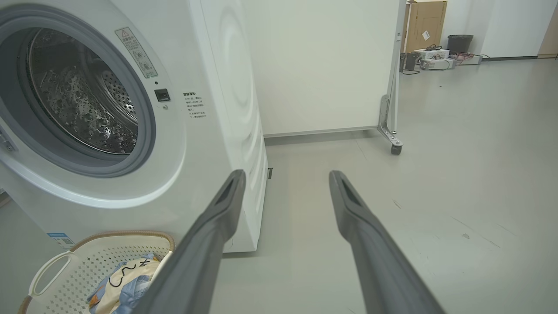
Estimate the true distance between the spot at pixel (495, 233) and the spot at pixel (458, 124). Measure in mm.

~763 mm

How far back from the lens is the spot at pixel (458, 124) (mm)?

~1114 mm

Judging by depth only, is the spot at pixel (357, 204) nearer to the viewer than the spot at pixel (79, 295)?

yes

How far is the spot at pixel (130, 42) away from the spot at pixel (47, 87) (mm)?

~283 mm

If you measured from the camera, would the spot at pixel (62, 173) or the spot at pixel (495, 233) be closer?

the spot at pixel (62, 173)

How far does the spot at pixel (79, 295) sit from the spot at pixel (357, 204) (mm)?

~709 mm

